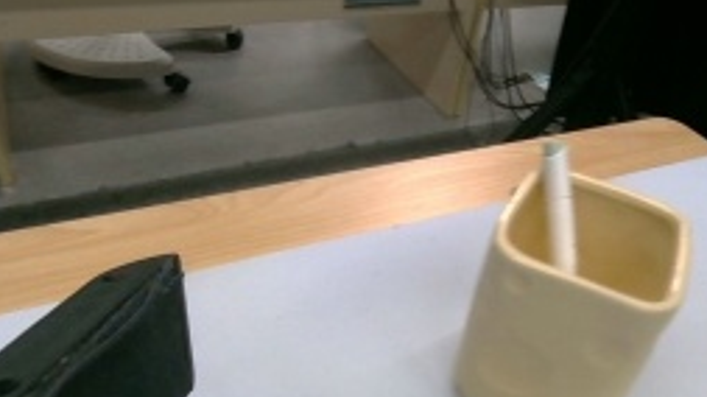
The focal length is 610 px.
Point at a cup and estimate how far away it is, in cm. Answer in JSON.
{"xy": [563, 328], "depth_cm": 26.0}
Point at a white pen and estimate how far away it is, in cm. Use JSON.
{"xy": [557, 174], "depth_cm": 29.3}
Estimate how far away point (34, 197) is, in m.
1.334
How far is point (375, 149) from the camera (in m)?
1.648
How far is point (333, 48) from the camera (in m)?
2.102
